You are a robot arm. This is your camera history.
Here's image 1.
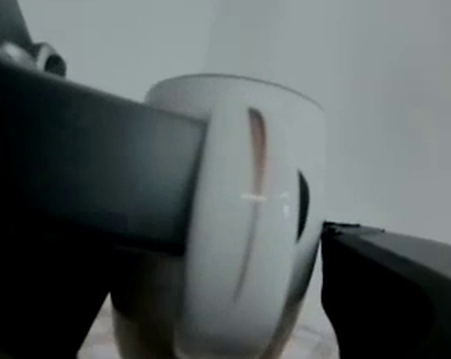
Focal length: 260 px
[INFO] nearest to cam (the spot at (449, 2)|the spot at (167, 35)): the spot at (449, 2)
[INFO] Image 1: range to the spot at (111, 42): 532 millimetres
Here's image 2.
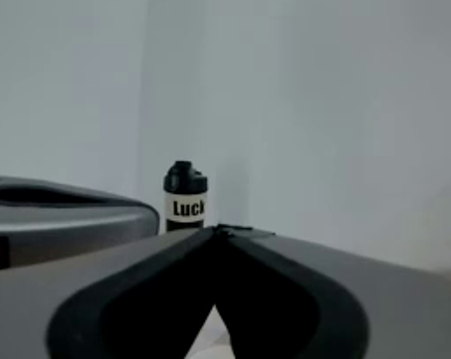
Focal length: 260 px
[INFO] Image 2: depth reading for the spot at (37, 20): 449 millimetres
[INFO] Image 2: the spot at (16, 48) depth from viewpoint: 429 millimetres
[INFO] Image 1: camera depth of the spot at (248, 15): 685 millimetres
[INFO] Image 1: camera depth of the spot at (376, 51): 470 millimetres
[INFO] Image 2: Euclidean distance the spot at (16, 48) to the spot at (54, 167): 290 millimetres
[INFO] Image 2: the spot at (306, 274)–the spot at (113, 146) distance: 719 millimetres
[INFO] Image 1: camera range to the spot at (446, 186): 394 millimetres
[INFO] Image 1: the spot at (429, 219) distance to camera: 408 millimetres
